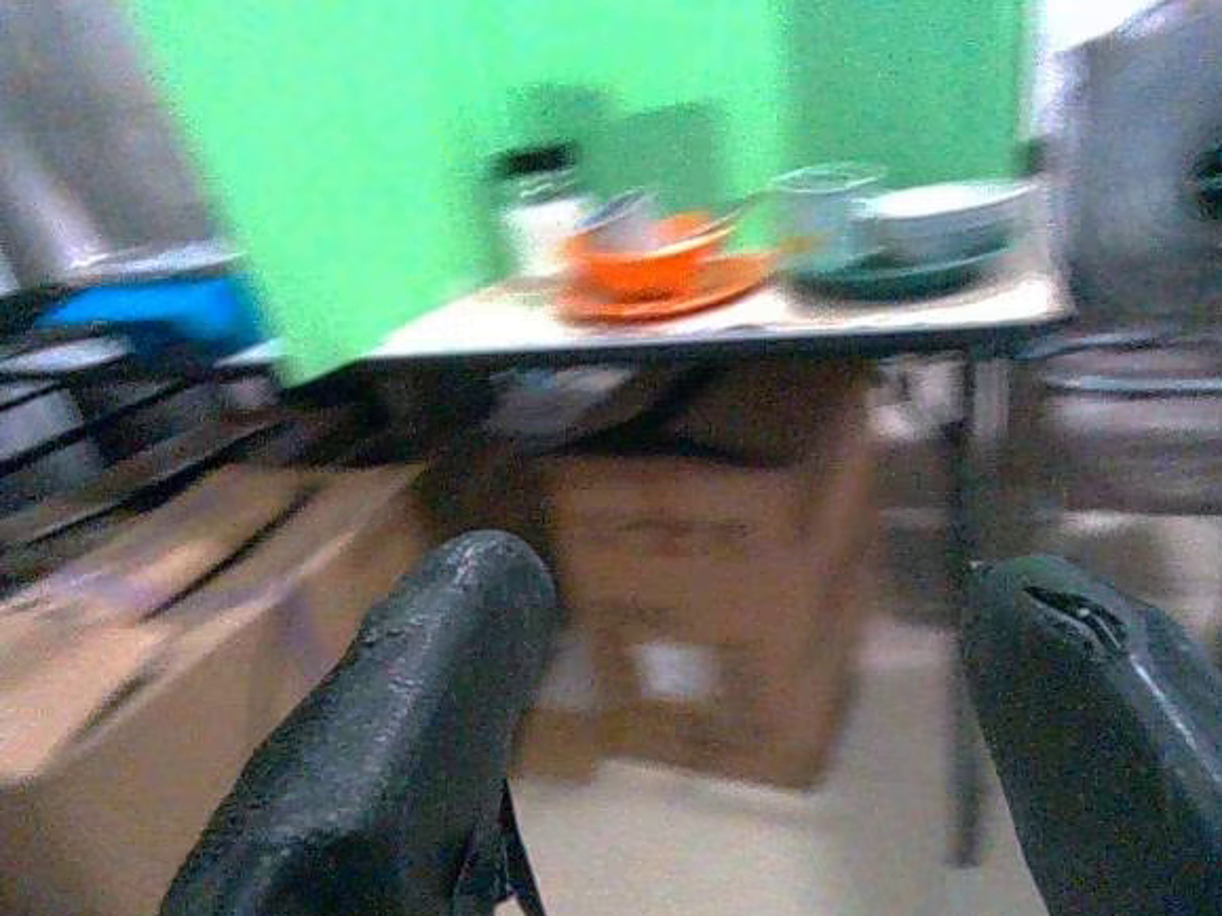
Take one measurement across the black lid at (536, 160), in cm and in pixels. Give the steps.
True span ≈ 9.0 cm
Edge pixels: (494, 166), (573, 155)
Apparent span = √((573 − 494)² + (166 − 155)²) = 80 px
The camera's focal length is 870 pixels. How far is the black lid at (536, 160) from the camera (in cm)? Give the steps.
Distance from the camera = focal length × true span ÷ apparent span = 870 × 9.0 ÷ 80 = 97.9 cm
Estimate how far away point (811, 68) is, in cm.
91.3
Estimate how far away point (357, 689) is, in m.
0.070
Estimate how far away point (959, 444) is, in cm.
77.6
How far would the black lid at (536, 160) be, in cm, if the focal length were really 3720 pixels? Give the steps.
Distance from the camera = focal length × true span ÷ apparent span = 3720 × 9.0 ÷ 80 = 418.5 cm
